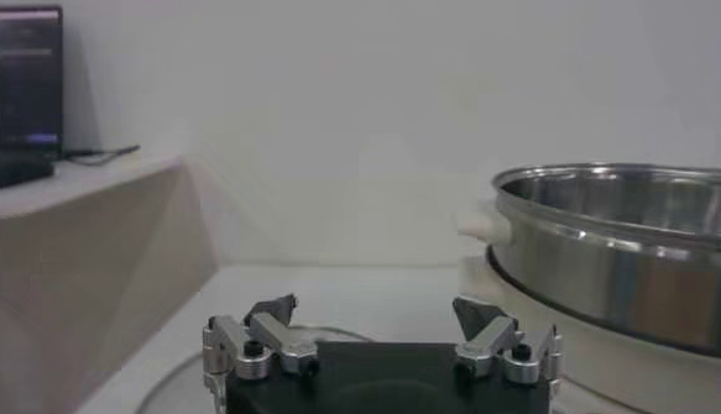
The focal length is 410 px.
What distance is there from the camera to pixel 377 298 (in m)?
0.639

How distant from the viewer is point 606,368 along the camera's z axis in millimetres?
286

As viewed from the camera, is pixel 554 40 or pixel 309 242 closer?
pixel 554 40

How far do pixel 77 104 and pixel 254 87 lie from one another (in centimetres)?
33.6

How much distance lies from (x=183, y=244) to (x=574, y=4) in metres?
0.789

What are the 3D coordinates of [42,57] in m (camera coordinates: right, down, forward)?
(-0.531, -0.249, 0.671)

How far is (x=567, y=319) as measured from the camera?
29.7 centimetres

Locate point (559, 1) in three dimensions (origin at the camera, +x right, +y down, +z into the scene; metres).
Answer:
(0.311, -0.320, 0.627)

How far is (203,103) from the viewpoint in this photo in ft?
2.335

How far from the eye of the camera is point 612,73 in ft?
2.108

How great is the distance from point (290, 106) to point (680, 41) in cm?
62.5

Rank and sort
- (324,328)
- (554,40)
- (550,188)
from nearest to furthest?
(550,188), (324,328), (554,40)

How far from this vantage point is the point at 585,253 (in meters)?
0.282

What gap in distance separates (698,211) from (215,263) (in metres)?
0.740

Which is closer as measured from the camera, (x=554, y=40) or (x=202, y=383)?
(x=202, y=383)

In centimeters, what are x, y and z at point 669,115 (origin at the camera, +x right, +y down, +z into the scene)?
(49.3, -14.6, 64.1)

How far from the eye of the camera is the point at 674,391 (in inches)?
10.31

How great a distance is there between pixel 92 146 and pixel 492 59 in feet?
2.394

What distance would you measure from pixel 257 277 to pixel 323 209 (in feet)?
0.553

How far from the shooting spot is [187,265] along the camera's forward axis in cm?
78.1

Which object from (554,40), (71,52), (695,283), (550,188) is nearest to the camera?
(695,283)

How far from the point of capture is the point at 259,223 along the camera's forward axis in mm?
756

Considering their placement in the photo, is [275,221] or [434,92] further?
[275,221]
